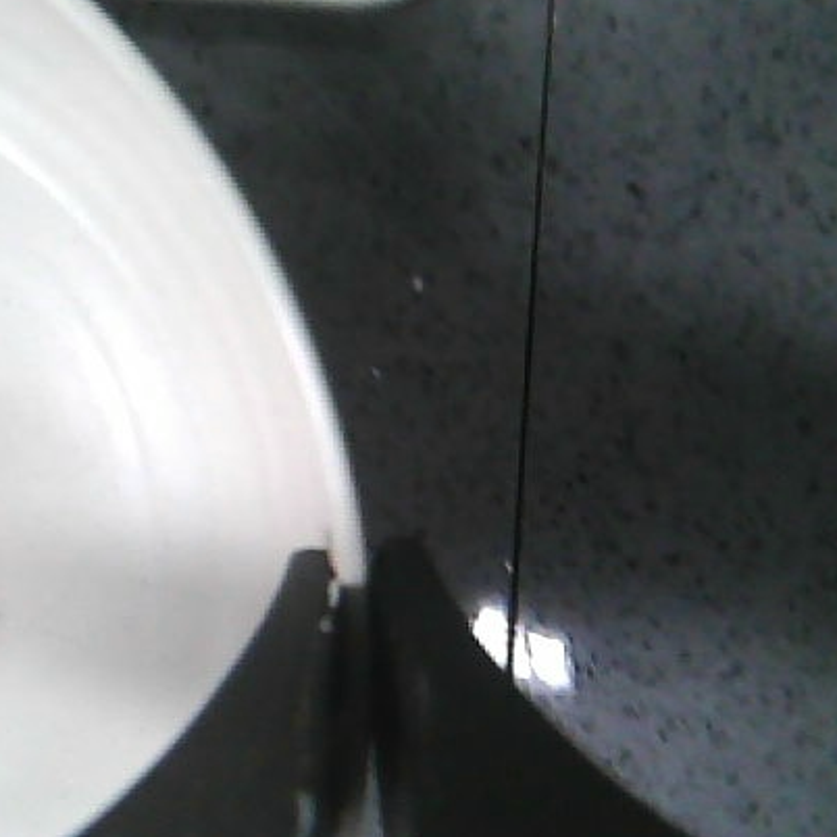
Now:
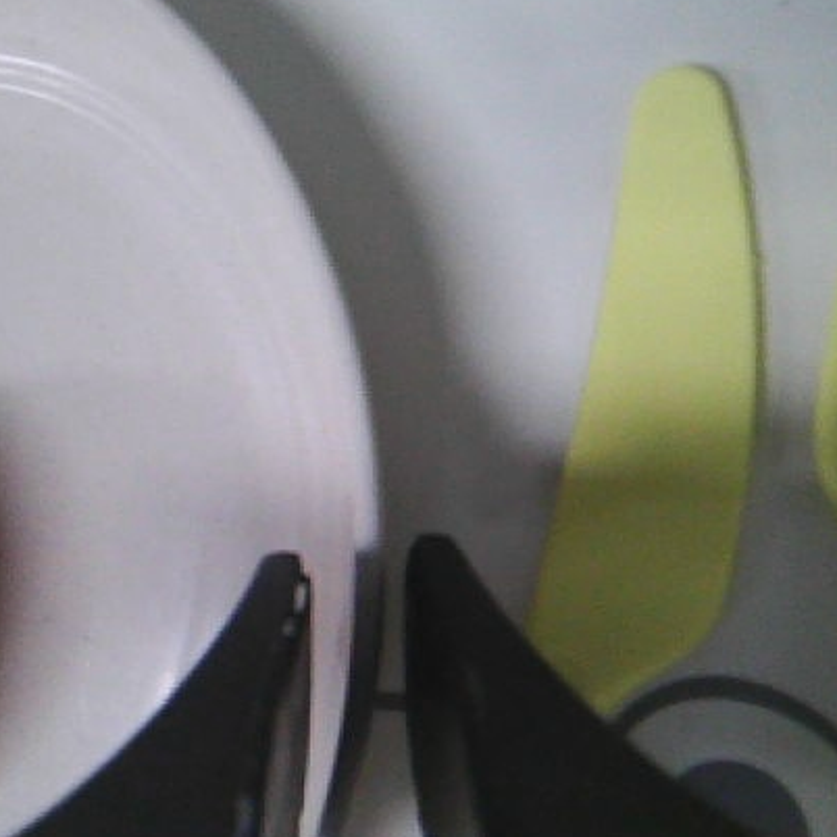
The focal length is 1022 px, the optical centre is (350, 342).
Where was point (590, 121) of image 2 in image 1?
out of view
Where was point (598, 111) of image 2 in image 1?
out of view
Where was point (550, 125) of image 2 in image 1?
out of view
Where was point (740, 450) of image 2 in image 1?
out of view
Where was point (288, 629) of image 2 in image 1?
on the gripper
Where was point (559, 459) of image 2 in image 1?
out of view
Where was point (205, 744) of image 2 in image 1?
on the gripper
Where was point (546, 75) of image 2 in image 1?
out of view
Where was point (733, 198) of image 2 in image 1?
out of view
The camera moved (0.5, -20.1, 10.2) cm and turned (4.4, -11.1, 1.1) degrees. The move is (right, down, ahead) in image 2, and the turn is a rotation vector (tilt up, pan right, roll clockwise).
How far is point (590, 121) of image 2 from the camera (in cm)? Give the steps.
Same point in image 1: out of view, so can't triangulate
Depth ≈ 14.0 cm
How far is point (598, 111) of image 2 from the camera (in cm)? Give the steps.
Same point in image 1: out of view, so can't triangulate
Depth ≈ 13.9 cm
